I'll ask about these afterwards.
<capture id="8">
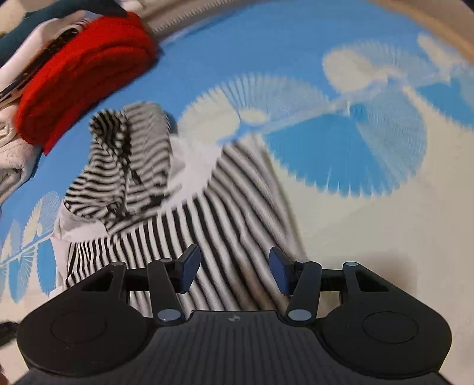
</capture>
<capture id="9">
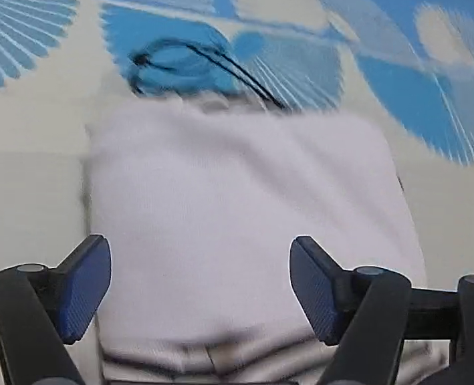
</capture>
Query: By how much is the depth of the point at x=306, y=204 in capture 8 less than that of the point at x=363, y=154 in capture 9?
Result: 9.0cm
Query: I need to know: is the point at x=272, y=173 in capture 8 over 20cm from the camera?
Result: Yes
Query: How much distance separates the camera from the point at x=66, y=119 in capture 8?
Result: 58.8cm
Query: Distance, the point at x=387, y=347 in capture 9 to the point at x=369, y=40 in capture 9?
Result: 59.1cm
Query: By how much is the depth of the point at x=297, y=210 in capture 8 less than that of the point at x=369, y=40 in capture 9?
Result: 35.7cm
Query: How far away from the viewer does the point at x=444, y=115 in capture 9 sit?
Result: 58.8cm
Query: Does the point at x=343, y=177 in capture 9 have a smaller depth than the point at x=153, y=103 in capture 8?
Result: Yes
